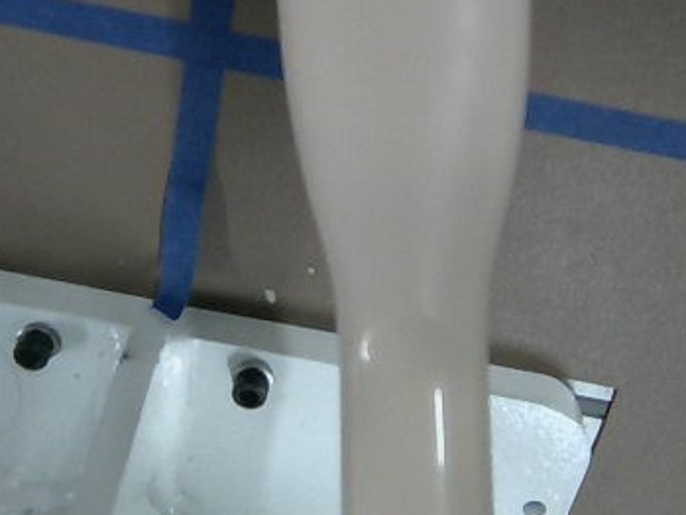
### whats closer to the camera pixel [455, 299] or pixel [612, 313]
pixel [455, 299]

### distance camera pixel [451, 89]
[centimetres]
11.5

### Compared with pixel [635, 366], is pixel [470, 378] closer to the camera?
Yes.

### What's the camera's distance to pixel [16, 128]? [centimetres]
23.5

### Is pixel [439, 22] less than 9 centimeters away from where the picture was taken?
No.

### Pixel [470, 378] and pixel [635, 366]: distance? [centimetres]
15.5

